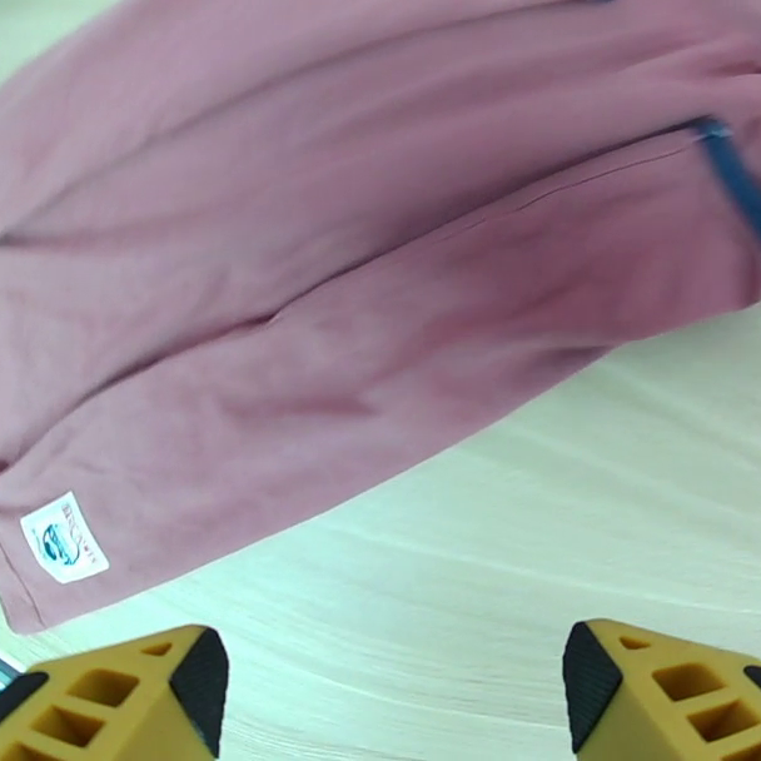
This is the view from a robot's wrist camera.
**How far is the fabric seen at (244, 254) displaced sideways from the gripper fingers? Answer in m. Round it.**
left 0.06

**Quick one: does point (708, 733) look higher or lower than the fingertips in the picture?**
Lower

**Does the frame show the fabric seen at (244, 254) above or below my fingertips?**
Above

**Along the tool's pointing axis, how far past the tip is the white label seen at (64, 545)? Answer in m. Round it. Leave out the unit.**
0.10

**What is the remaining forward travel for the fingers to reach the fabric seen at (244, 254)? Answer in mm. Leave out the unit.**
144

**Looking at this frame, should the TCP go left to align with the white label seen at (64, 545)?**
Yep

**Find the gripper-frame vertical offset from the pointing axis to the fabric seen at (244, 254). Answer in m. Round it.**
up 0.04

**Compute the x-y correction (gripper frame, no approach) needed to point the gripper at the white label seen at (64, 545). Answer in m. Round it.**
left 0.16; down 0.08

